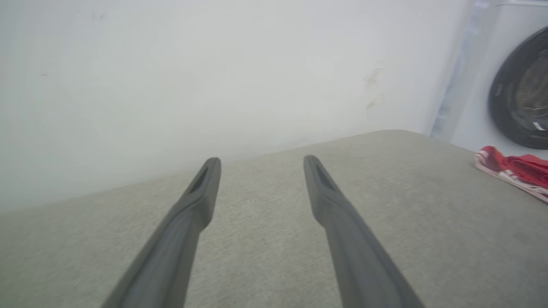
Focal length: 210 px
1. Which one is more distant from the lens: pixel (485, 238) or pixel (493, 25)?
pixel (493, 25)
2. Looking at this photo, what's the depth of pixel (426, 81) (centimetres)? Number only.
86.5
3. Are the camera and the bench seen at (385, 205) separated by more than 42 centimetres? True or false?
false
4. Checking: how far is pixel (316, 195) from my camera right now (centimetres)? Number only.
8.3
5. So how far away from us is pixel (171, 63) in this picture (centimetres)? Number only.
43.4
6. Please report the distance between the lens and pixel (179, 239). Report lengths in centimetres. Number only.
6.5
